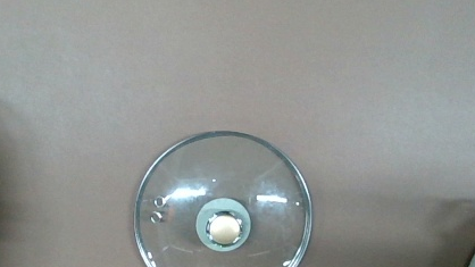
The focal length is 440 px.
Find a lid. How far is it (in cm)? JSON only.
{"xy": [223, 218], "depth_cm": 54.1}
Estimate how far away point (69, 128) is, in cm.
58.1
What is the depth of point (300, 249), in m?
0.607
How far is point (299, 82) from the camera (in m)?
0.581
